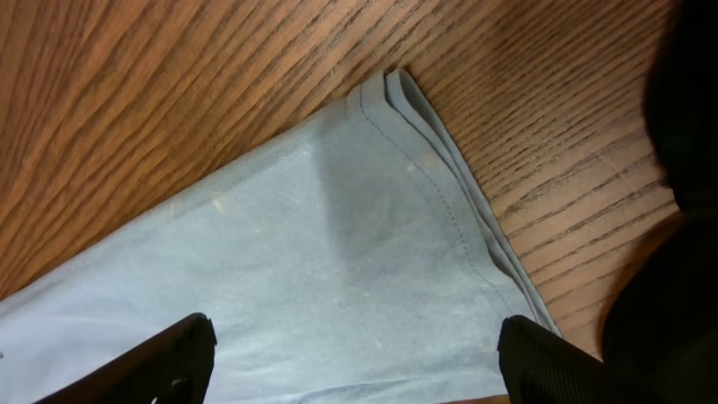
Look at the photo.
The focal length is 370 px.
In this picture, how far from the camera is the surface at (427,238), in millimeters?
~168 millimeters
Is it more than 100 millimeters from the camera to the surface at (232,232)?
Yes
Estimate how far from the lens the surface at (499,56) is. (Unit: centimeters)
~12.5 centimeters
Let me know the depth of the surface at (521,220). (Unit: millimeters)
~155 millimeters
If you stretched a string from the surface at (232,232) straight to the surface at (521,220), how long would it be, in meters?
~0.140 meters
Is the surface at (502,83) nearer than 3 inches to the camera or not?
No
